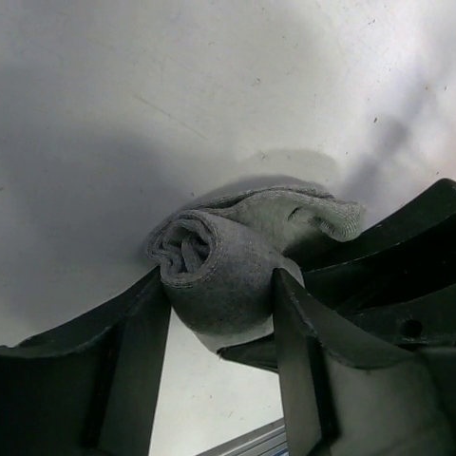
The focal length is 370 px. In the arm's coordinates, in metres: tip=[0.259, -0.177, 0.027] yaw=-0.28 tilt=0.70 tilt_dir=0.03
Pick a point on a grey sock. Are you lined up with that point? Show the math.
Grey sock: at (218, 251)
Where the gripper would land if lowered vertically: (222, 274)
Offset right in the picture ≈ -0.008 m
Offset up in the picture ≈ 0.023 m
Picture right, in the arm's axes = (cos(yaw), sin(yaw)) = (cos(-0.28), sin(-0.28)) = (0.961, -0.276)
Picture up, in the arm's axes = (-sin(yaw), cos(yaw)) = (0.276, 0.961)
Move = offset right * picture right + offset up * picture up = -0.008 * (0.961, -0.276) + 0.023 * (0.276, 0.961) = (-0.001, 0.024) m
Goal = tip + move = (0.259, -0.177) + (-0.001, 0.024) = (0.258, -0.153) m
Length of the move = sqrt((-0.001)^2 + 0.024^2) = 0.024 m
Lined up (within 0.02 m)? 0.024 >= 0.02, so no
